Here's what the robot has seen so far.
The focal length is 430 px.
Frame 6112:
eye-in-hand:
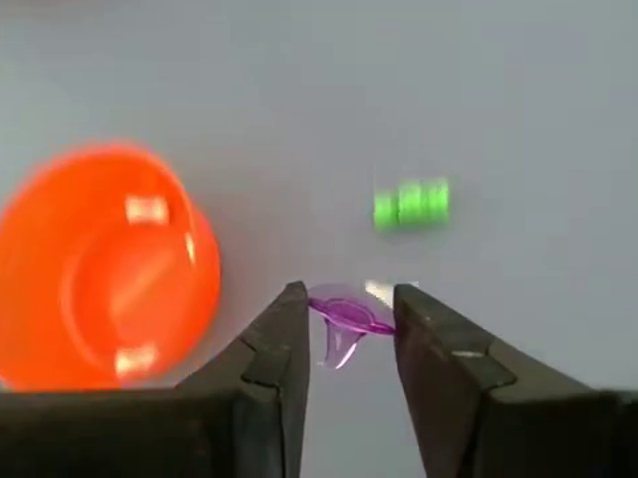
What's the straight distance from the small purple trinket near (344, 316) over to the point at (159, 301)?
Straight line: 5.9 inches.

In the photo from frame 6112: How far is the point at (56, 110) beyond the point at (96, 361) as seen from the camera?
Approximately 2.6 inches.

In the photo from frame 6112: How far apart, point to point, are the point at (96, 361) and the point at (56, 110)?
Close to 6.9 inches.

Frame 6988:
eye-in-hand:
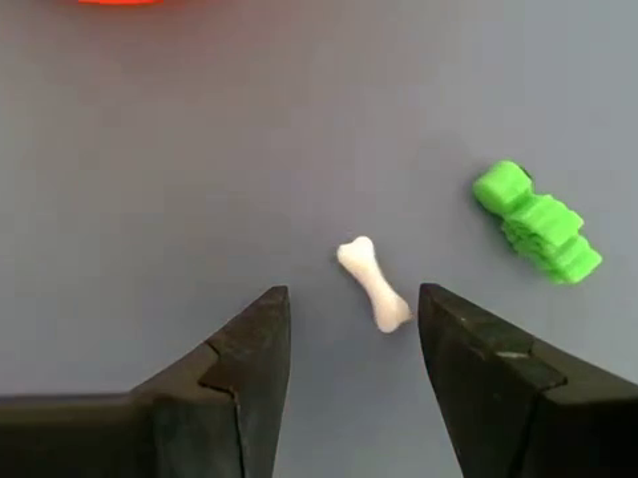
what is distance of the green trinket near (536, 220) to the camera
4.1 inches.

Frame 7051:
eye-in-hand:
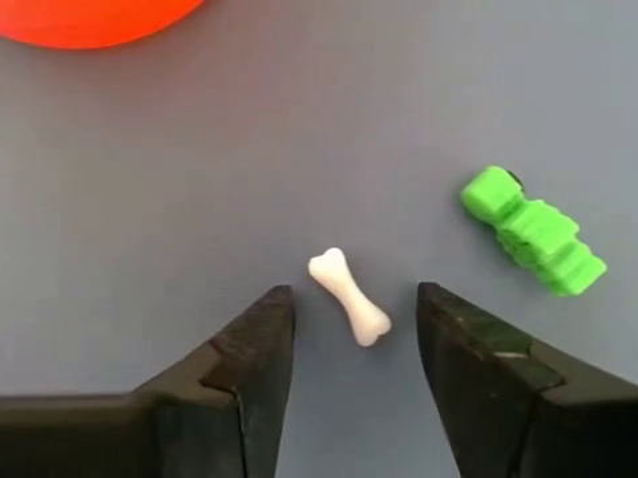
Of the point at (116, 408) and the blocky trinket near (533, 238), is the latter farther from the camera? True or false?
True.

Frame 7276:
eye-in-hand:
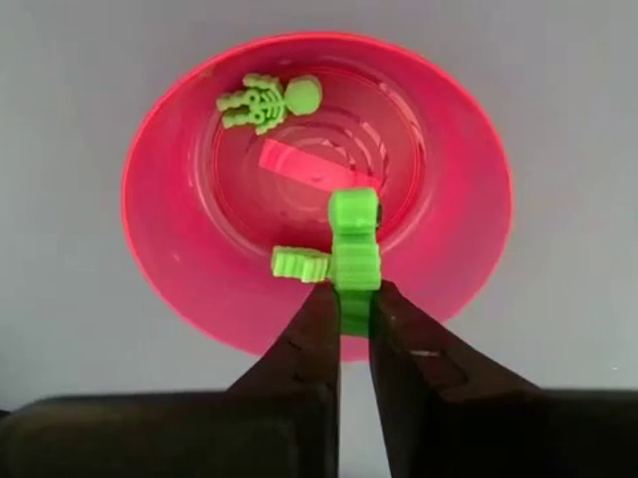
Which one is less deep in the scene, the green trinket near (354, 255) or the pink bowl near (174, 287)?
The green trinket is in front.

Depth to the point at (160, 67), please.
About 5.8 inches.

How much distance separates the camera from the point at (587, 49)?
5.7 inches, roughly.

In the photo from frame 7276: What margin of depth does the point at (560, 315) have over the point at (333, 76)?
Something like 2.8 inches.

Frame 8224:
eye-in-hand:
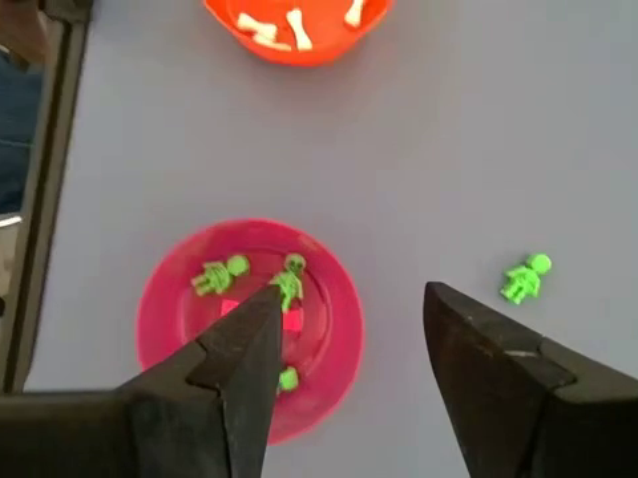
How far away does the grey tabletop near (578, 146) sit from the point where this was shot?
Estimated at 10.9 inches.

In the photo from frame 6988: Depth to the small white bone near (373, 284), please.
4.3 inches from the camera.

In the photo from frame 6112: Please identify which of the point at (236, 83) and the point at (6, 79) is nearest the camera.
The point at (236, 83) is closest.

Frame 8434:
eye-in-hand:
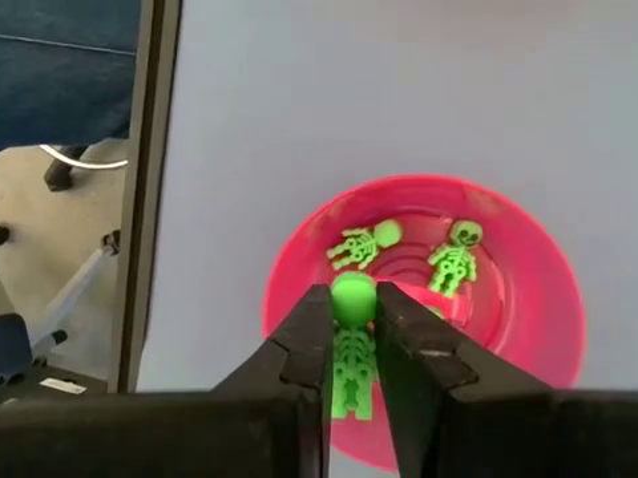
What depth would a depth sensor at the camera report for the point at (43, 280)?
Looks like 44.3 inches.

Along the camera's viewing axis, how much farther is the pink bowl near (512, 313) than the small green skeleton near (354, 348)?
That's about 3.9 inches.

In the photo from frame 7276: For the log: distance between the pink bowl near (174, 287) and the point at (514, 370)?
7.4 inches or so.

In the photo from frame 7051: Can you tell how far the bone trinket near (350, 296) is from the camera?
Around 4.1 inches.

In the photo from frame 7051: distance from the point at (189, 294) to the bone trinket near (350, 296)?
They're about 1.6 inches apart.

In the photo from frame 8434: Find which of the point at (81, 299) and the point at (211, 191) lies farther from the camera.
The point at (81, 299).

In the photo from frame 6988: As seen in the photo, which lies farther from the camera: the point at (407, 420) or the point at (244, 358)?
It would be the point at (407, 420).

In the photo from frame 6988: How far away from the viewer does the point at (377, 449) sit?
Maybe 4.4 inches.

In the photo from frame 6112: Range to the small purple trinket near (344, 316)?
About 4.1 inches.

